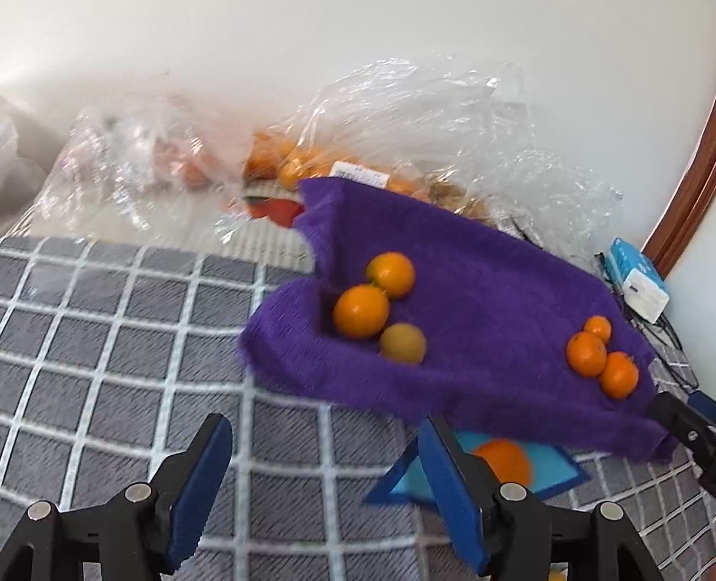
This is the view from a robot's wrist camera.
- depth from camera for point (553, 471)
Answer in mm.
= 194
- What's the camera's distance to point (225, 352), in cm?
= 18.5
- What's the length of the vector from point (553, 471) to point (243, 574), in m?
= 0.198
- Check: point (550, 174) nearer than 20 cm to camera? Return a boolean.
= False
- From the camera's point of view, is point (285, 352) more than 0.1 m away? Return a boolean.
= True
